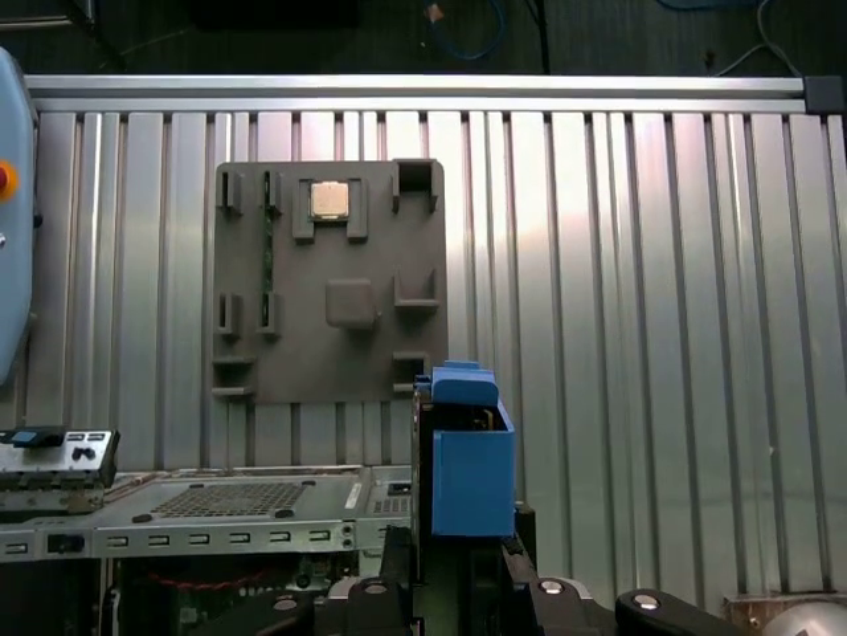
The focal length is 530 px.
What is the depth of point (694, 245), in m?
0.491
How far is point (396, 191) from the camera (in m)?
0.447
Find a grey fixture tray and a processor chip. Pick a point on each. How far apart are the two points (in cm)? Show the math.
Grey fixture tray: pixel (331, 252), depth ≈ 46.7 cm
Processor chip: pixel (331, 198), depth ≈ 45.9 cm
Difference in the image plane ≈ 4.7 cm
Depth difference = 46.7 - 45.9 = 0.8 cm
Distance = √(difference in the image plane² + depth difference²) = √(4.7² + 0.8²) = 4.8 cm
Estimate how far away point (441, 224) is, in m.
0.476
